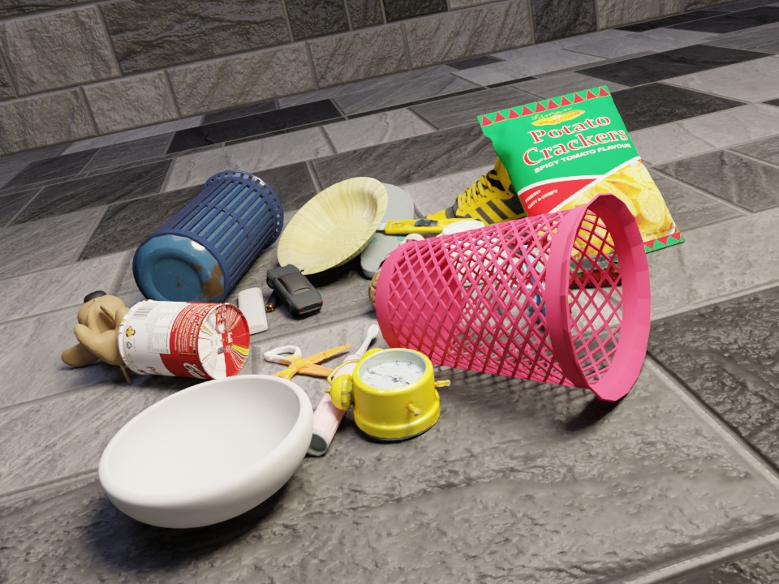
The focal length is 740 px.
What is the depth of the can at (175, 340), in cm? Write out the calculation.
Edges: (117, 336), (249, 343)
True span ≈ 15.0 cm
Apparent span = √((249 - 117)² + (343 - 336)²) = 132 px
Distance from the camera = focal length × true span / apparent span = 740 × 15.0 / 132 = 84.1 cm
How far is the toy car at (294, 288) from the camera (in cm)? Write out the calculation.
Edges: (274, 267), (313, 314)
True span ≈ 8.0 cm
Apparent span = √((313 - 274)² + (314 - 267)²) = 61 px
Distance from the camera = focal length × true span / apparent span = 740 × 8.0 / 61 = 97.0 cm
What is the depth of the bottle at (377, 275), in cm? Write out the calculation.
Edges: (419, 234), (370, 304)
True span ≈ 11.0 cm
Apparent span = √((419 - 370)² + (304 - 234)²) = 85 px
Distance from the camera = focal length × true span / apparent span = 740 × 11.0 / 85 = 95.8 cm
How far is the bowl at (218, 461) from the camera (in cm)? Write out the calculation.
Edges: (100, 484), (312, 412)
True span ≈ 19.1 cm
Apparent span = √((312 - 100)² + (484 - 412)²) = 224 px
Distance from the camera = focal length × true span / apparent span = 740 × 19.1 / 224 = 63.1 cm
